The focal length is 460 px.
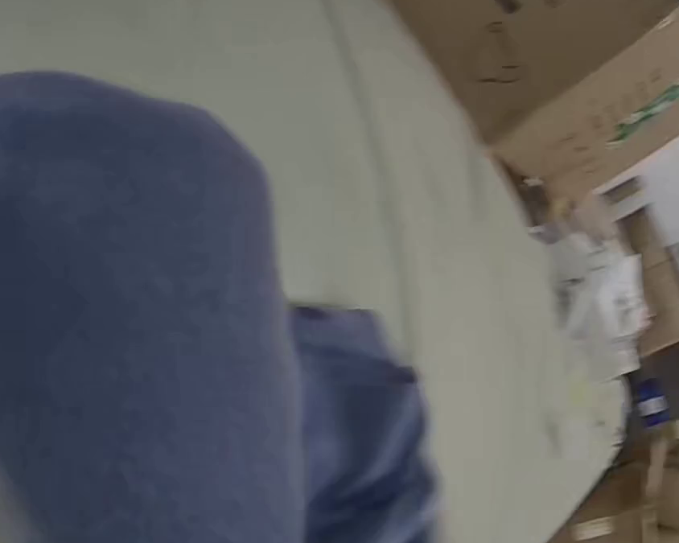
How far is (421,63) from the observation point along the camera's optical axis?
2.714ft

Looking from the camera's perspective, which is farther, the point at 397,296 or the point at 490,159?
the point at 490,159

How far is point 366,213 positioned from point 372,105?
0.196 meters

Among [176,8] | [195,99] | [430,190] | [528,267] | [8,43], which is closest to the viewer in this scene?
[8,43]

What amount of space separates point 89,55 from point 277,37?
0.249m

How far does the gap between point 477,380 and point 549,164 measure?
2.257 ft

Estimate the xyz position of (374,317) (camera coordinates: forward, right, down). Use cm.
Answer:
(35.5, 2.8, 3.4)

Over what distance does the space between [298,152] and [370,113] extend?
0.181m

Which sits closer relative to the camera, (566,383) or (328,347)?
(328,347)

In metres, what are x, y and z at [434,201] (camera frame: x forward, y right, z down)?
(0.545, 0.115, -0.082)

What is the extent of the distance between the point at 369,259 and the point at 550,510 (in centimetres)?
42.1

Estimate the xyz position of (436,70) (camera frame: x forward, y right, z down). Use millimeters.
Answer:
(897, 221, -405)

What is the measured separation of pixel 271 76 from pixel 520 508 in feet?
1.717

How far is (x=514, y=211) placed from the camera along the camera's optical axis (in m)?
0.810

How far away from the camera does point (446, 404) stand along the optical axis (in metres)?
0.402

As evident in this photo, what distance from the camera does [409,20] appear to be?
973 millimetres

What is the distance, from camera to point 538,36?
771 mm

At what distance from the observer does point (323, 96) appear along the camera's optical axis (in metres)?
0.472

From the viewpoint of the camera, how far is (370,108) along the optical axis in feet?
1.782

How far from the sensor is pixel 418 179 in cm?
54.2

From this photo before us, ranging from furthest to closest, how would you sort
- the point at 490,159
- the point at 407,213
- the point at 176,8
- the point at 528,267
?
the point at 490,159, the point at 528,267, the point at 407,213, the point at 176,8

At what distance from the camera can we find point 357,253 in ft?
1.265

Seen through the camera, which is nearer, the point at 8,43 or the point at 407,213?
the point at 8,43
